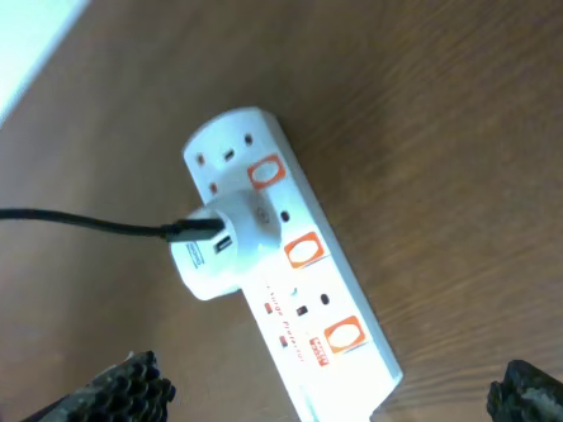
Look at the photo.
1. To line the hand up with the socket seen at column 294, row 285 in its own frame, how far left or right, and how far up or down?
0.025 m left; 0.063 m down
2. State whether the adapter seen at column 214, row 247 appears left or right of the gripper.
left
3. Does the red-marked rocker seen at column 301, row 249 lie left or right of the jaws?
left
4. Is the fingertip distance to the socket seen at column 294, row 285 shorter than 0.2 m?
yes
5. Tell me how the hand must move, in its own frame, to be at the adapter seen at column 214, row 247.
0.068 m left; 0.035 m down; 0.132 m forward
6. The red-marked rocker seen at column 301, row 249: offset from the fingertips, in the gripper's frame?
0.021 m left; 0.042 m down; 0.145 m forward
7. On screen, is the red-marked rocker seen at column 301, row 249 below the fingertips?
no
